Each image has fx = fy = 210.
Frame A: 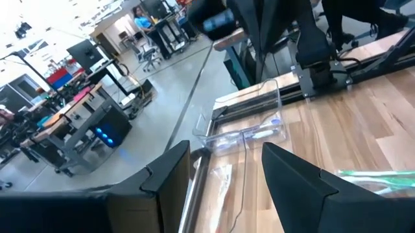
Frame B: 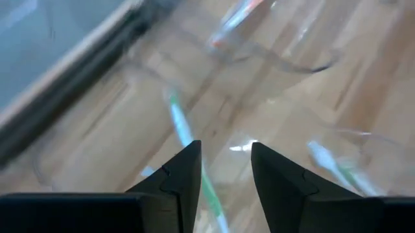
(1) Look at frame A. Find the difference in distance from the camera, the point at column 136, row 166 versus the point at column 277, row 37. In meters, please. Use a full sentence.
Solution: The additional distance from the camera to the point at column 136, row 166, beyond the point at column 277, row 37, is 2.475 metres.
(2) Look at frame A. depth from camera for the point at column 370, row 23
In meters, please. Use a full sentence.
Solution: The camera sees the point at column 370, row 23 at a depth of 1.685 metres.
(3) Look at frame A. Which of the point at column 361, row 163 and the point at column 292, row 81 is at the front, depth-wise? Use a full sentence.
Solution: Between the point at column 292, row 81 and the point at column 361, row 163, the nearer to the camera turns out to be the point at column 361, row 163.
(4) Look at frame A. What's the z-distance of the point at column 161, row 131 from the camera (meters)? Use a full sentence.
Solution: The point at column 161, row 131 is at a depth of 3.068 metres.
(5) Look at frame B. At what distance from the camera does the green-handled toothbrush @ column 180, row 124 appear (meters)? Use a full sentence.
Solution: The distance between the lens and the green-handled toothbrush @ column 180, row 124 is 0.210 metres.
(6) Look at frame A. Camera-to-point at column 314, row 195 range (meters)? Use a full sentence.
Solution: Measured from the camera, the point at column 314, row 195 is 0.063 metres away.
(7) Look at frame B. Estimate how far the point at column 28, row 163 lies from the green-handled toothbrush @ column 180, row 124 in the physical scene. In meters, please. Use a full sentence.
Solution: The segment joining the green-handled toothbrush @ column 180, row 124 and the point at column 28, row 163 has a length of 0.136 metres.
